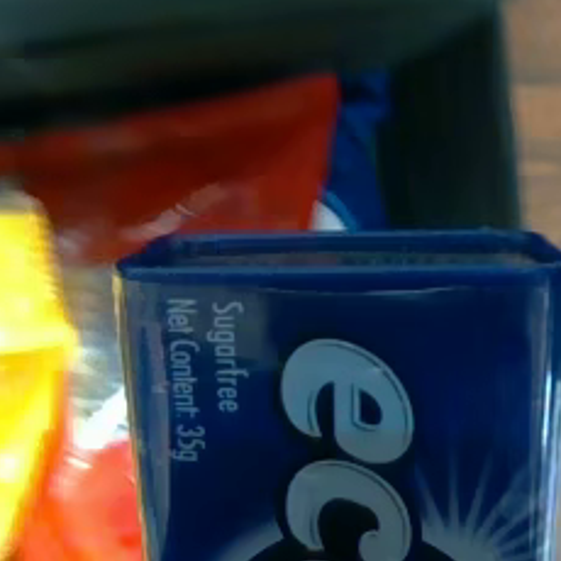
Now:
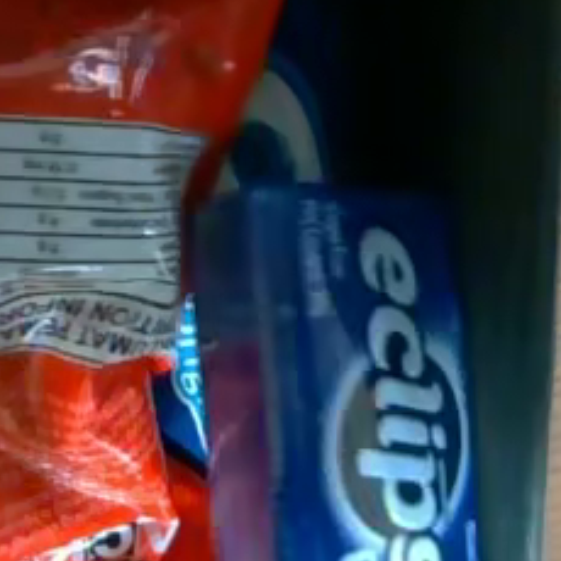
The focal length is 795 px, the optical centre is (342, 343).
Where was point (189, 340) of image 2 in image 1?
moved
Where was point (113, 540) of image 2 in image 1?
hidden
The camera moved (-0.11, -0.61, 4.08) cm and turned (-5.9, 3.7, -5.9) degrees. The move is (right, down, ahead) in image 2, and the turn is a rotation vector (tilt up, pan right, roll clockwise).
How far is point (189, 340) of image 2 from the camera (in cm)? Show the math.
Match in image 1: it moved, so can't triangulate
Depth by eye ≈ 10.8 cm
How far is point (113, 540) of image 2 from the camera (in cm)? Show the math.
Match in image 1: hidden, so can't triangulate
Depth by eye ≈ 11.0 cm
